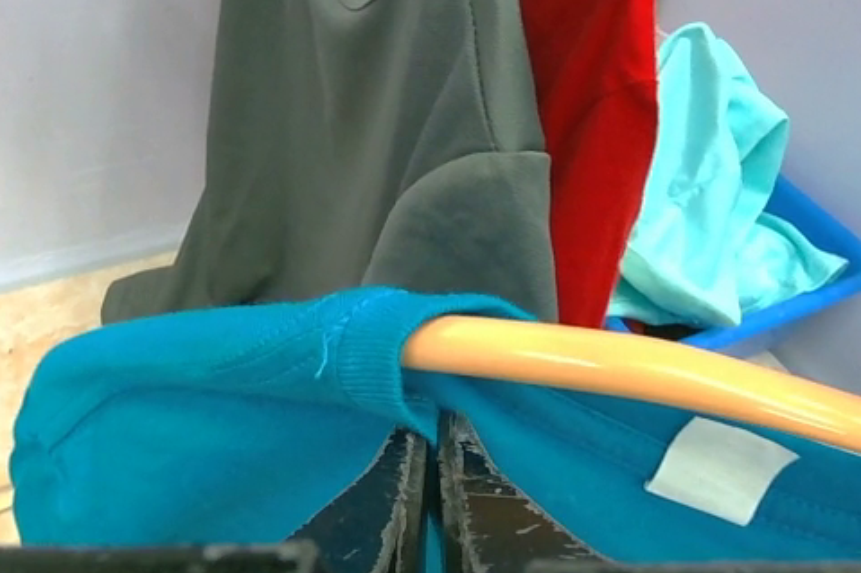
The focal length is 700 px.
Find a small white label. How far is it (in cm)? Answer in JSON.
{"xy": [719, 467], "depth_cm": 15.3}
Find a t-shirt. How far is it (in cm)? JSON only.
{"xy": [196, 426], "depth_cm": 17.5}
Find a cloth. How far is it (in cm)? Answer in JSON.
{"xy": [707, 261], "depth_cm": 58.2}
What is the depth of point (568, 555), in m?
0.078
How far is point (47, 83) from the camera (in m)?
0.609
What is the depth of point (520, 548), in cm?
8.0
